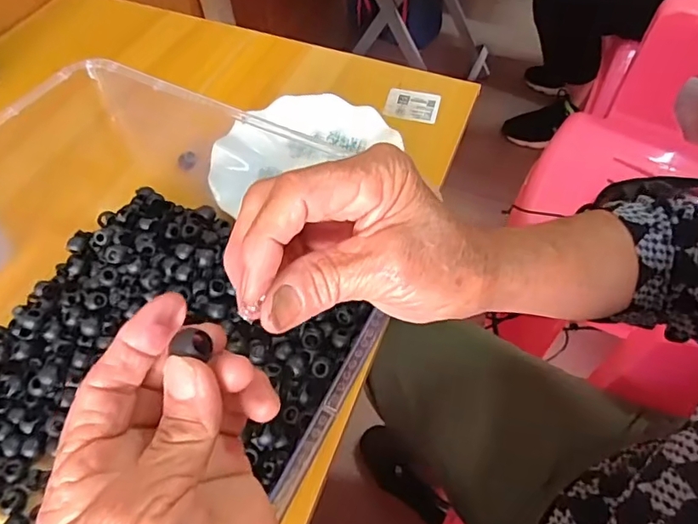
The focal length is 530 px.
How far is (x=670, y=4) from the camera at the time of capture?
2.233 feet

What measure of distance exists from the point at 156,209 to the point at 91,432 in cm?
29.9

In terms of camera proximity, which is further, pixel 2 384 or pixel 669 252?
pixel 2 384

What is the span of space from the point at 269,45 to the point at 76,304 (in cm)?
41.3

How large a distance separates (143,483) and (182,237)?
0.928 ft

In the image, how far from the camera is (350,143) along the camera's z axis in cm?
54.1

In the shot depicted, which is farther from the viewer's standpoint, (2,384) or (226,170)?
(226,170)

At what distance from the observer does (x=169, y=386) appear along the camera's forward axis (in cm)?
20.6

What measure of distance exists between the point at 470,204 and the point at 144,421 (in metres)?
1.010

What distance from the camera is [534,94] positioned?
130.3 centimetres

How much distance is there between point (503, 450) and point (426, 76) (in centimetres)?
41.8

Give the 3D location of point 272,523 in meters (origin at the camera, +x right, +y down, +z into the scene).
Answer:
(-0.029, 0.100, 0.219)

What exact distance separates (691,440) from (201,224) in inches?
14.56

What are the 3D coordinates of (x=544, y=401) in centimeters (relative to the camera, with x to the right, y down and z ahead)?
(17.4, 11.9, 47.2)

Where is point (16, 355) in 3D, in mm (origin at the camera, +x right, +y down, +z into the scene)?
(-241, 65, 410)

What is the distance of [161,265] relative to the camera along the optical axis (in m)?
0.421

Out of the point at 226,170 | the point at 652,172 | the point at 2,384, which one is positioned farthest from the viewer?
the point at 652,172

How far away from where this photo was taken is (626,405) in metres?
0.495

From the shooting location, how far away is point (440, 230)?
0.216m

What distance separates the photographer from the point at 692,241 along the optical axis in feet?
0.998

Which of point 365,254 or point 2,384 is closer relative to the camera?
point 365,254

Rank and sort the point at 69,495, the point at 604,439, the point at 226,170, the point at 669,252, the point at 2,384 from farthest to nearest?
the point at 226,170 → the point at 604,439 → the point at 2,384 → the point at 669,252 → the point at 69,495

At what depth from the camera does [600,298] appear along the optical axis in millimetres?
311
